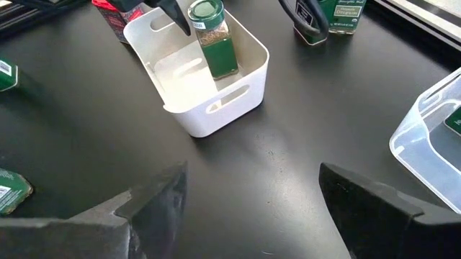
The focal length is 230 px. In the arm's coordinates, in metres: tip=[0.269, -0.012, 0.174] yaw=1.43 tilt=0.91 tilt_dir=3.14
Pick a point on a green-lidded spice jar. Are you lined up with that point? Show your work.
Green-lidded spice jar: at (215, 39)
Where the gripper would land if lowered straight down: (269, 226)
Offset right in the picture ≈ -0.052 m
Offset up in the picture ≈ 0.220 m
Picture right, in the arm's axes = (cos(yaw), sin(yaw)) = (cos(1.43), sin(1.43)) = (0.140, 0.990)
Picture up, in the arm's axes = (-sin(yaw), cos(yaw)) = (-0.990, 0.140)
Move = offset right × picture right + offset up × picture up = -0.052 × (0.140, 0.990) + 0.220 × (-0.990, 0.140) = (-0.225, -0.021) m
Target = tip + move = (0.269, -0.012) + (-0.225, -0.021) = (0.044, -0.033) m
Length of the move = √((-0.225)² + (-0.021)²) = 0.226 m
Lined up (within 0.02 m)? 0.226 ≥ 0.02, so no
